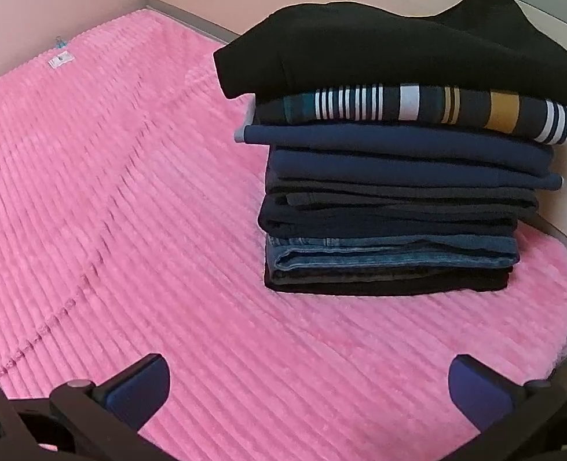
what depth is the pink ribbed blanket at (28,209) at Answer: About 68.0 cm.
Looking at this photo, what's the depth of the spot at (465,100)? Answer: About 36.1 cm.
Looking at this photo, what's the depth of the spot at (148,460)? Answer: About 6.7 cm.
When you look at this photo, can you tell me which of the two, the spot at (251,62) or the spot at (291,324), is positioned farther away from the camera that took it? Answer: The spot at (291,324).
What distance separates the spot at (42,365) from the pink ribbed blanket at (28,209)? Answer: About 31.6 cm.
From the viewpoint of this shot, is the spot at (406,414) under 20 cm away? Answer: No.
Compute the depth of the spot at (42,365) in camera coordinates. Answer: About 49.2 cm.
